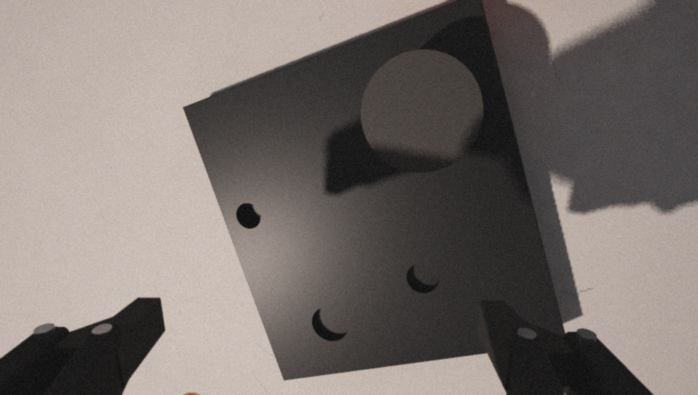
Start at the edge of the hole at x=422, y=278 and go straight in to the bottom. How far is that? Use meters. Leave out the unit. 0.005
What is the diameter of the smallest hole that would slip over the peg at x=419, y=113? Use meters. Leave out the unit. 0.039
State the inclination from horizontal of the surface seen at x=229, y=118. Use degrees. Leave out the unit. 0
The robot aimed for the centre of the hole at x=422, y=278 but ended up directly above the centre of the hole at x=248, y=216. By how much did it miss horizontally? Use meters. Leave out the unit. 0.083
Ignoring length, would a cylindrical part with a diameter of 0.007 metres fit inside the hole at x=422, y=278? yes
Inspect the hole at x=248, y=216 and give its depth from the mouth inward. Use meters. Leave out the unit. 0.008
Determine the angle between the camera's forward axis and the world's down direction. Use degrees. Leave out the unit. 19
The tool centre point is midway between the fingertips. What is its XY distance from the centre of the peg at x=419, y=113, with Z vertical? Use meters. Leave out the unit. 0.066
